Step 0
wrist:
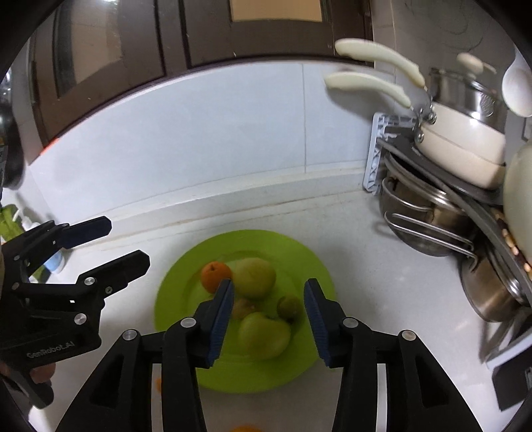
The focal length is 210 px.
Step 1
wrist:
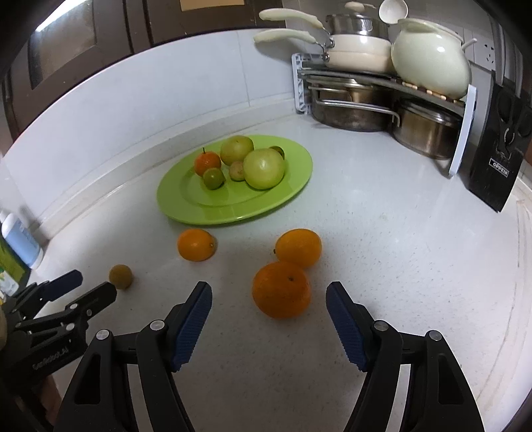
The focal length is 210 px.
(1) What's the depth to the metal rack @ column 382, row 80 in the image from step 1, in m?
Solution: Estimated at 0.242 metres.
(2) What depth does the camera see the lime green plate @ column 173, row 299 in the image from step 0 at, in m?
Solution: Somewhere near 0.230 metres.
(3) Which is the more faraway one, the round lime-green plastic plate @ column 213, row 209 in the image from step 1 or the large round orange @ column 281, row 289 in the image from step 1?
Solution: The more distant is the round lime-green plastic plate.
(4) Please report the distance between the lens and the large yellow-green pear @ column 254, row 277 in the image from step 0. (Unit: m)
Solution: 0.208 metres.
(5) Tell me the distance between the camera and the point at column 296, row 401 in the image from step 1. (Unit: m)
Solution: It's about 0.098 metres away.
